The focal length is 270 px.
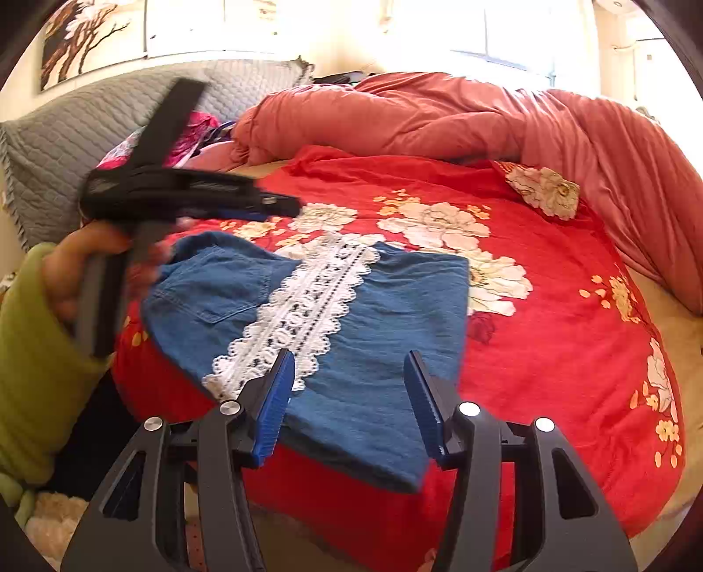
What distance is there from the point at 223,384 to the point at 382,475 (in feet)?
0.386

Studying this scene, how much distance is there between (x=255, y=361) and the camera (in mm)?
181

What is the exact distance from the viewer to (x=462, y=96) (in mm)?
541

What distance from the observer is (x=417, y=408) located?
0.094m

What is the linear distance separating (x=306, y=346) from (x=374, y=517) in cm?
13.1

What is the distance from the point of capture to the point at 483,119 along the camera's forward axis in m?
0.457

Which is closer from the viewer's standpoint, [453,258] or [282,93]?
[453,258]

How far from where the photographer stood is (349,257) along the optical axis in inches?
10.67

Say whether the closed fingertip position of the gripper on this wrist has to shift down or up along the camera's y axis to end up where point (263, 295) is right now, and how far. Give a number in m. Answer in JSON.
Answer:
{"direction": "up", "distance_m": 0.031}

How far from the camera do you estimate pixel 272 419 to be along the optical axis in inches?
3.22

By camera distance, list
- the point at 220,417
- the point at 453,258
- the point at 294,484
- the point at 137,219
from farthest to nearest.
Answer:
the point at 453,258 > the point at 294,484 > the point at 137,219 > the point at 220,417

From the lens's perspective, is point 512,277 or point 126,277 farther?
point 512,277

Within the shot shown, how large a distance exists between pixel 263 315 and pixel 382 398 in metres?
0.116

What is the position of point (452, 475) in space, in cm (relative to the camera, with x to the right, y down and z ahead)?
(6.3, 11.3, 12.7)

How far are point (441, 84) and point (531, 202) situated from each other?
0.459m

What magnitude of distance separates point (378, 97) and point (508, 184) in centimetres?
41.7

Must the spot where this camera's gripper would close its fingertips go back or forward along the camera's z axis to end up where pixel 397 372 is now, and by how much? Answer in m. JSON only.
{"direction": "forward", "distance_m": 0.052}

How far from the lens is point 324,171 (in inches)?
23.80

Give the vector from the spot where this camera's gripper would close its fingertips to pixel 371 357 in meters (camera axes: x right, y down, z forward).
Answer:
(0.016, 0.013, 0.063)

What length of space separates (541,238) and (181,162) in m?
1.044

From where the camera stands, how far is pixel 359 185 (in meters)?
0.558

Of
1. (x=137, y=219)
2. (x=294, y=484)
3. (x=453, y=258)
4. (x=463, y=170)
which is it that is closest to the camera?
(x=137, y=219)

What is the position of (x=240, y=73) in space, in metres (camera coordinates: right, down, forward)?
(-0.631, -1.267, 1.106)

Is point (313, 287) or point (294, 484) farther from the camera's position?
point (313, 287)

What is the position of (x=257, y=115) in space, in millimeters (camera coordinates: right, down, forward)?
(-309, -593, 741)

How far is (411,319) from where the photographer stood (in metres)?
0.216

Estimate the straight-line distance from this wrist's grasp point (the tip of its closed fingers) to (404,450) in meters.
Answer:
0.061
